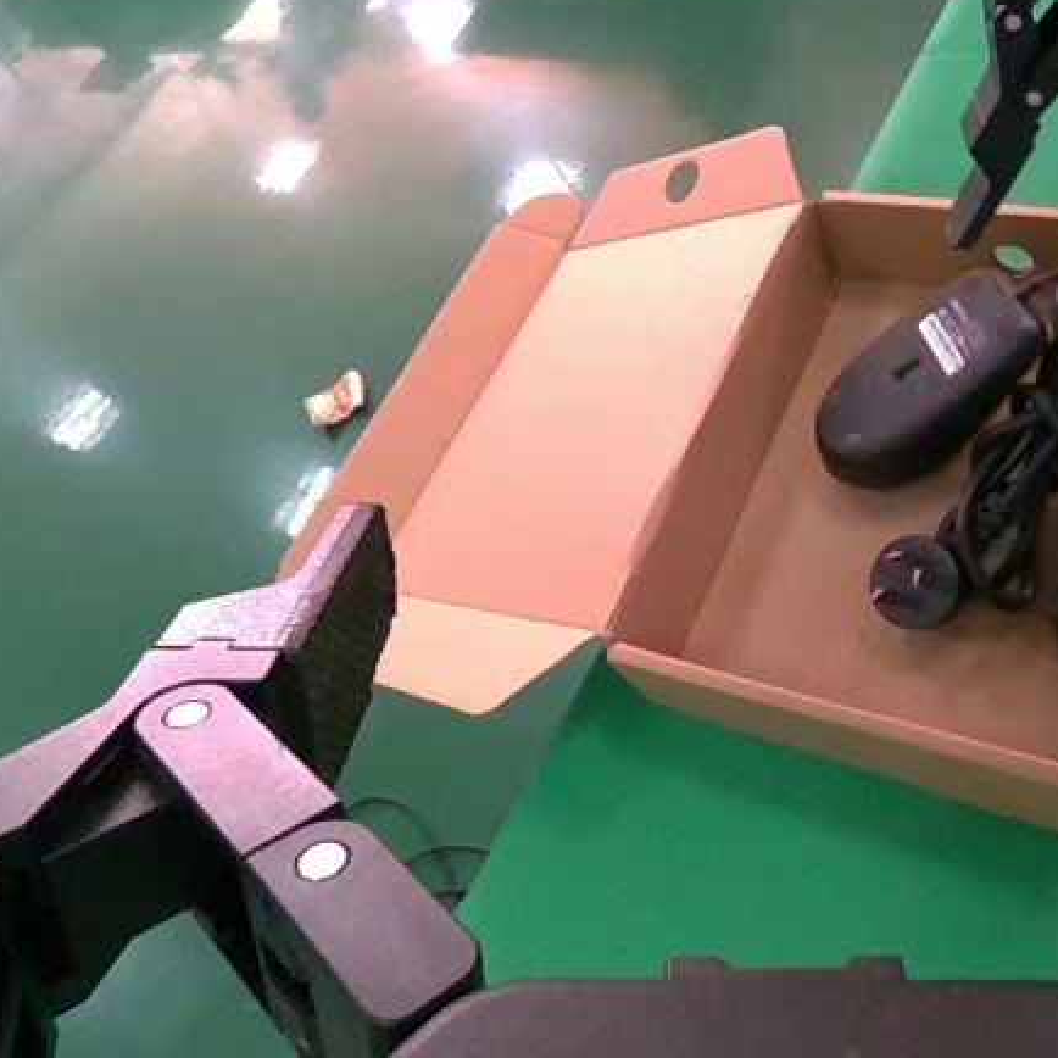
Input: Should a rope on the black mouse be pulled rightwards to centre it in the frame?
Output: no
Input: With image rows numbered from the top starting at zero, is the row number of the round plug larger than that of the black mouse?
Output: yes
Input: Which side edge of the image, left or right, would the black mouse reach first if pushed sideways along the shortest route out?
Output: right
